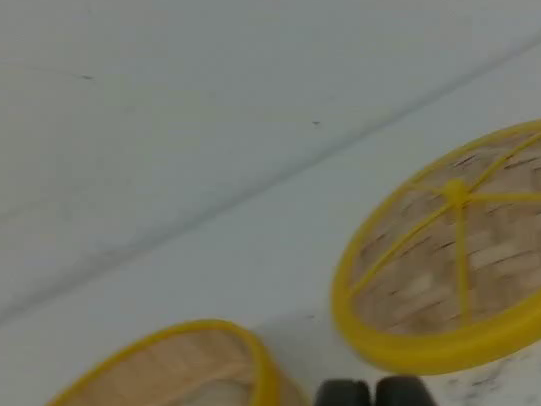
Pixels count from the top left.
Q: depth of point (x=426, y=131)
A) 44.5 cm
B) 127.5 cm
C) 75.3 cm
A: C)
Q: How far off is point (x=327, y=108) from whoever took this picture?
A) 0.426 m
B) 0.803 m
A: B)
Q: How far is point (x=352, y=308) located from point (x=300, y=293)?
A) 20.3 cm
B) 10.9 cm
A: B)
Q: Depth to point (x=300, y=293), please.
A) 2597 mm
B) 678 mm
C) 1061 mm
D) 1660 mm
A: B)
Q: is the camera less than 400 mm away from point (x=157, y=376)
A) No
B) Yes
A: A)
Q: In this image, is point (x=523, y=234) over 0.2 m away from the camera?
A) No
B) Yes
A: B)
